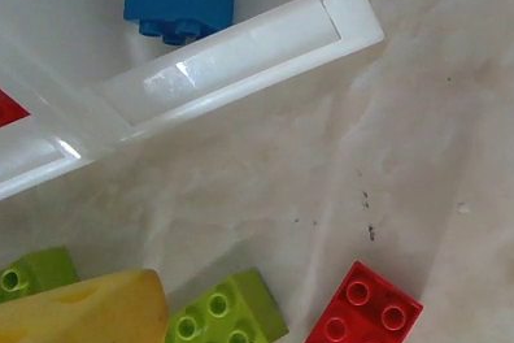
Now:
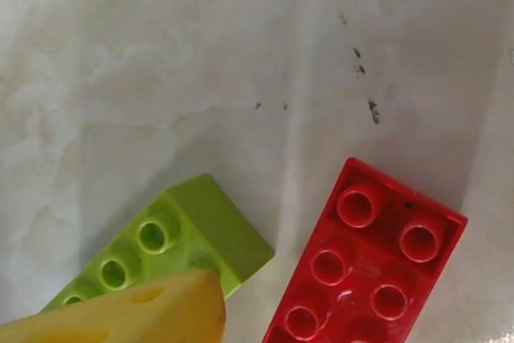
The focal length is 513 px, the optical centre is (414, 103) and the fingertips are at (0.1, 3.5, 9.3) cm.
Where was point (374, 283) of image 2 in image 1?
[362, 342]
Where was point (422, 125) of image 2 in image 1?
[401, 244]
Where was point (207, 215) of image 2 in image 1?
[253, 292]
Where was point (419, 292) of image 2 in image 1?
out of view
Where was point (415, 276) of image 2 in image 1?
[388, 340]
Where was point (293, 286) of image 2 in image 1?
[311, 340]
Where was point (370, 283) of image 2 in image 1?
[360, 342]
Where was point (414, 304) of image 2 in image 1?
out of view
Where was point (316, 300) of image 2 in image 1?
out of view
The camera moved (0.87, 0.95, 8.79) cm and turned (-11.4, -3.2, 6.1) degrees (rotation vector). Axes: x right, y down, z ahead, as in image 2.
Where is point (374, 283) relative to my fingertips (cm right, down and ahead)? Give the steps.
In image 1: (362, 342)
Lens distortion: small
Corrected for the turn = (362, 342) rotated by (11.4, 3.2, -6.1) degrees = (412, 229)
Parallax in y = 229 - 283 = -54 px
Pixels from centre = 229 - 103 = 126 px
Depth = (focal length * move down - pixels from centre * move ahead) / parallax = (513 * 0.95 - 126 * 8.79) / (-54) = (487.35 - 1107.54) / (-54) = -620.19 / (-54) = 11.5 cm
Right of the camera = (x - centre x) * depth / focal length = (374 - 414) * 11.5 / 513 = -0.9 cm
Down from the camera = (y - centre y) * depth / focal length = (283 - 103) * 11.5 / 513 = 4.0 cm
From the fingertips = (right, down, depth) - fingertips = (-0.9, 4.0, 11.5) - (0.1, 3.5, 9.3) = (-1.0, 0.5, 2.2) cm
Is that point where the fingertips would close? no
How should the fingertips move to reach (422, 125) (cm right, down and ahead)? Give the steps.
In image 1: (401, 244)
Lens distortion: small
Corrected for the turn = (401, 244) rotated by (11.4, 3.2, -6.1) degrees = (439, 138)
Parallax in x = 439 - 422 = 17 px
Pixels from centre = 439 - 414 = 25 px
Depth = (focal length * move right - pixels from centre * move ahead) / parallax = (513 * 0.87 - 25 * 8.79) / 17 = (446.31 - 219.75) / 17 = 226.56 / 17 = 13.3 cm
Right of the camera = (x - centre x) * depth / focal length = (422 - 414) * 13.3 / 513 = 0.2 cm
Down from the camera = (y - centre y) * depth / focal length = (125 - 103) * 13.3 / 513 = 0.6 cm
From the fingertips = (right, down, depth) - fingertips = (0.2, 0.6, 13.3) - (0.1, 3.5, 9.3) = (0.1, -2.9, 4.0) cm
Is that point where the fingertips would close? no
